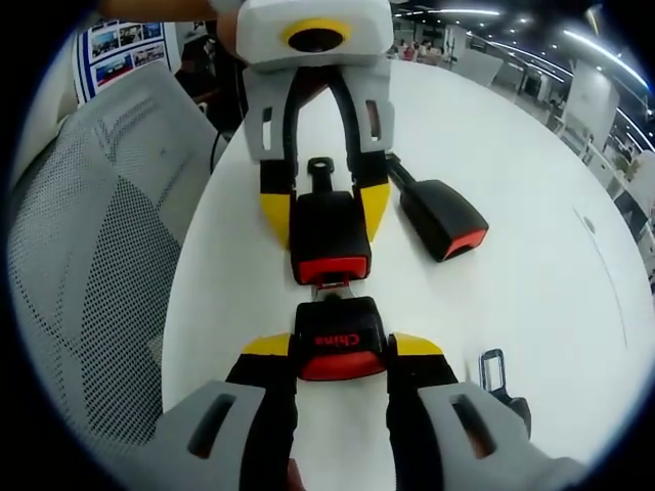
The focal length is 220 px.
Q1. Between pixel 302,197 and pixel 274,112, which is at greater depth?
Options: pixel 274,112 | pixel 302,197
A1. pixel 302,197

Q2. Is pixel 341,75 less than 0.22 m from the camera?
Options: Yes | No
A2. Yes

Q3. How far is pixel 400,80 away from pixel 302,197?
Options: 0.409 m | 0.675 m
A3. 0.675 m

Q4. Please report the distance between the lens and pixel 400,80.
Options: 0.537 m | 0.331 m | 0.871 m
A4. 0.537 m

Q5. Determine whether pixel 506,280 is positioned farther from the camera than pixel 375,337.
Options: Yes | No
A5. Yes

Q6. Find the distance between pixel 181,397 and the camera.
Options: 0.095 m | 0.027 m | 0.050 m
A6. 0.095 m

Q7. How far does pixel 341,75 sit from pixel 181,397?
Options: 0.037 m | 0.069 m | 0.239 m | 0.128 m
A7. 0.239 m

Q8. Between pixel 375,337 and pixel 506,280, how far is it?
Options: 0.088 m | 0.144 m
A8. 0.144 m

